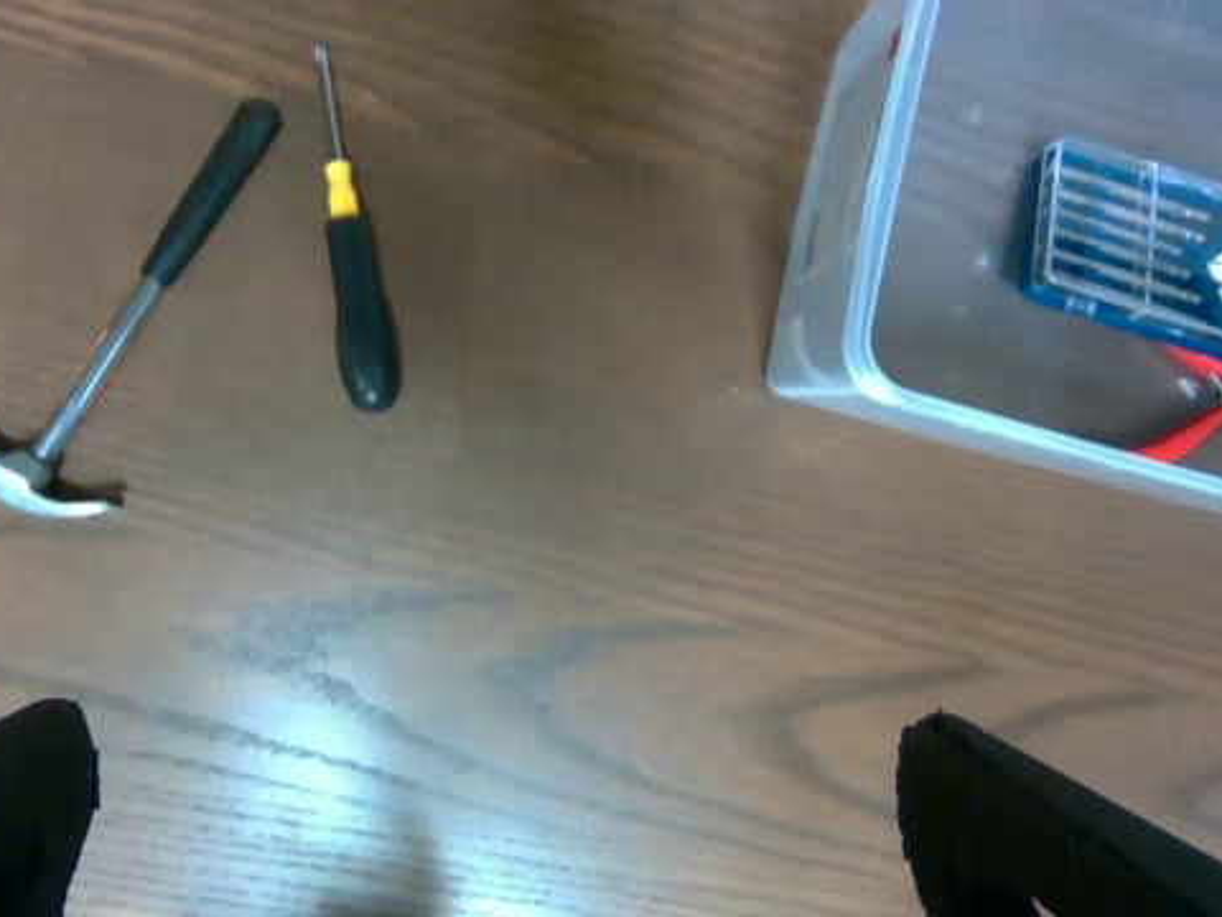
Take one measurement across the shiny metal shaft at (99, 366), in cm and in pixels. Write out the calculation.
Real size ≈ 8.2 cm
Endpoints: (40, 459), (154, 281)
Apparent size = √((154 − 40)² + (459 − 281)²) = 211 px
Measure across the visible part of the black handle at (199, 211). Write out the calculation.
Real size ≈ 8.2 cm
Endpoints: (158, 278), (268, 103)
Apparent size = √((268 − 158)² + (278 − 103)²) = 207 px
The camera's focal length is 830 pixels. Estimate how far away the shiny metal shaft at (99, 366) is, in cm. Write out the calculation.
Depth = focal length × real size ÷ apparent size = 830 × 8.2 ÷ 211 = 32.3 cm
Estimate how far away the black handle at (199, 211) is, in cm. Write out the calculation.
Depth = focal length × real size ÷ apparent size = 830 × 8.2 ÷ 207 = 32.9 cm
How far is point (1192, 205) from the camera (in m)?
0.36
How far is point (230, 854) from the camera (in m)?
0.33
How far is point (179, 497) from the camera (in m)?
0.33
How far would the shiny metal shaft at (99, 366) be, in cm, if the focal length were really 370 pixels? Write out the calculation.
Depth = focal length × real size ÷ apparent size = 370 × 8.2 ÷ 211 = 14.4 cm
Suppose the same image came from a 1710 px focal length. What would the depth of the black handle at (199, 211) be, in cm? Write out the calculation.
Depth = focal length × real size ÷ apparent size = 1710 × 8.2 ÷ 207 = 67.7 cm
